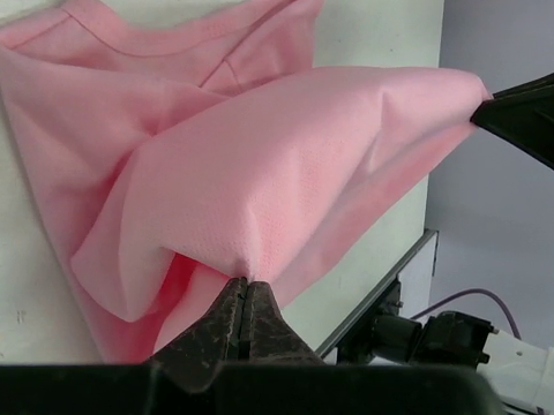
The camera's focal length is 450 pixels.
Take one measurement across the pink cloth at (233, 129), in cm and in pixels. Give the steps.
Actual size: about 18.6 cm
Opposite edges: (38, 205), (391, 69)
Size in the image = sqrt((391 - 38)^2 + (205 - 69)^2) = 378 px
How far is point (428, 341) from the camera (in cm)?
55.3
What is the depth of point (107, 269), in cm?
19.2
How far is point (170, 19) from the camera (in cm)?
24.8
